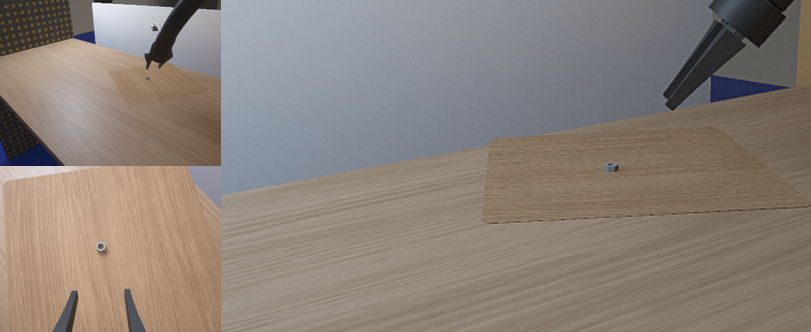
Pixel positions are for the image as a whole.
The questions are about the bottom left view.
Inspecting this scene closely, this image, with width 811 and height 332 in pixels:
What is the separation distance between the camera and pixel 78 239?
26.7 centimetres

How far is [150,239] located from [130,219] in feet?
0.181

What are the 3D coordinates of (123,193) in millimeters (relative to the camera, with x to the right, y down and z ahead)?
(26, -112, 288)

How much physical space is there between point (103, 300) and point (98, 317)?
29mm

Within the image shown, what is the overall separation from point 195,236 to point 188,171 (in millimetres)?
141

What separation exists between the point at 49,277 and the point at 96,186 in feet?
0.645

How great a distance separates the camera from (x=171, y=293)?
252 mm

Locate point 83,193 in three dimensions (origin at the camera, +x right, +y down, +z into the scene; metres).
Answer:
(-0.054, -0.110, 0.285)

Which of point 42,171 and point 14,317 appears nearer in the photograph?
point 14,317

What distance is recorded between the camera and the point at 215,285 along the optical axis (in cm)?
25.6

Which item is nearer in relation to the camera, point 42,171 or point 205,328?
point 205,328

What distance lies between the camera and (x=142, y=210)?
28.2 centimetres

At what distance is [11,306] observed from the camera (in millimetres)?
241

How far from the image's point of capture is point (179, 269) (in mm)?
260

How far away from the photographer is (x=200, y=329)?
0.241 meters

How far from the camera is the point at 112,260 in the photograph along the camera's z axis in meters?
0.261
